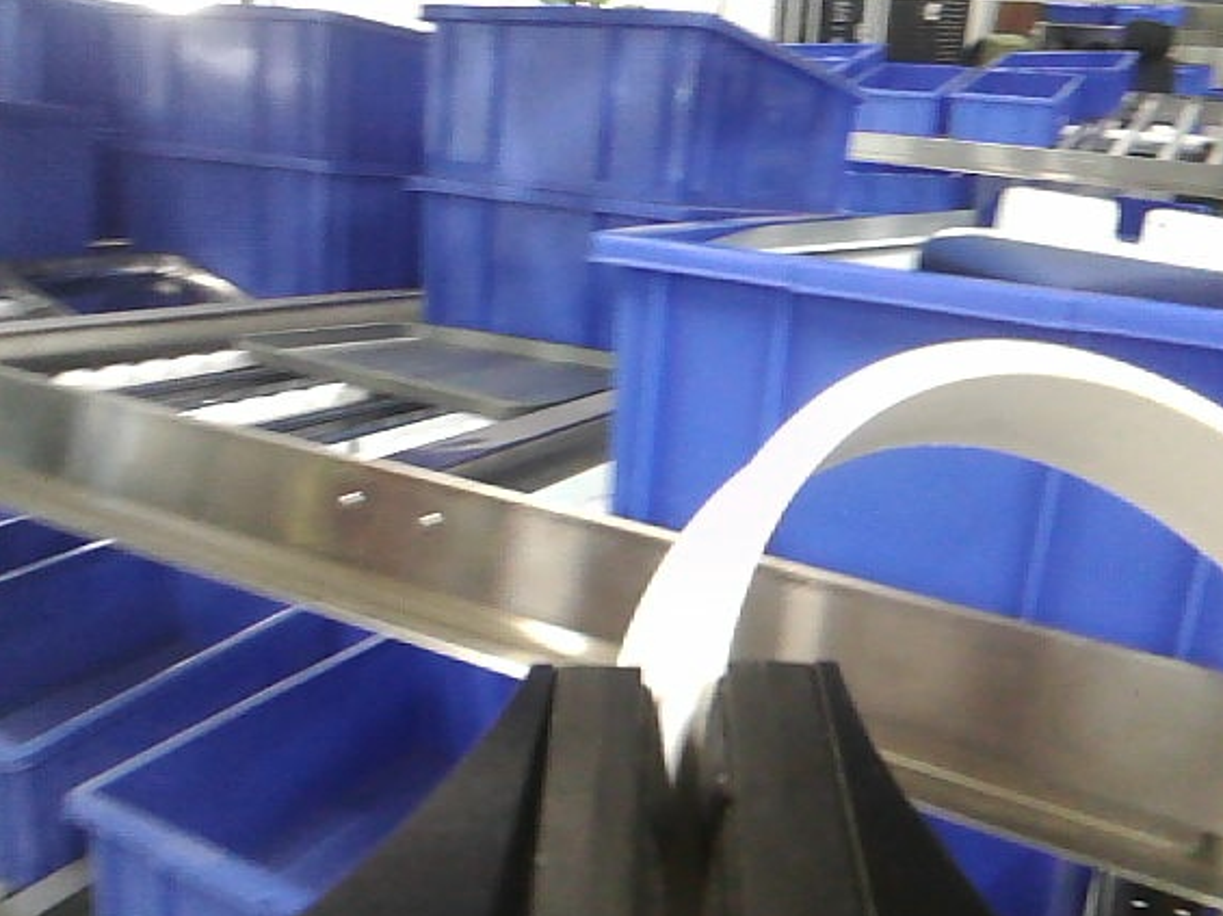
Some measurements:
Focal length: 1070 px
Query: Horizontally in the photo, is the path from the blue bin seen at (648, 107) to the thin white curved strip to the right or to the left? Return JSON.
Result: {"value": "right"}
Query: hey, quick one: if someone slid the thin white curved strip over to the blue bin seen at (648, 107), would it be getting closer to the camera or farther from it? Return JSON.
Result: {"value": "farther"}
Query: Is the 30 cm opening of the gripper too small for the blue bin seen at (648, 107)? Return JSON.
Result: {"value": false}
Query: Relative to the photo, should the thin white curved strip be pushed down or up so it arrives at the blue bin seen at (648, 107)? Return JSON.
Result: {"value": "up"}
